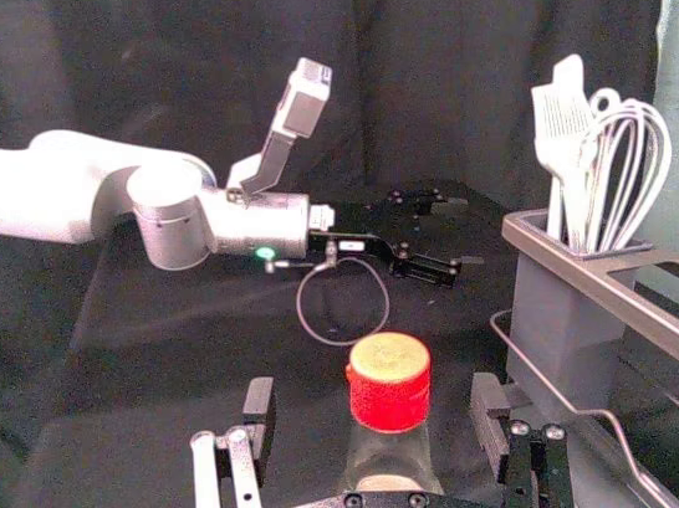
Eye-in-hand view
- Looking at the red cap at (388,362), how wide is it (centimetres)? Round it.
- 3 centimetres
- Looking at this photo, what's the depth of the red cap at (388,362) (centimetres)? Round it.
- 17 centimetres
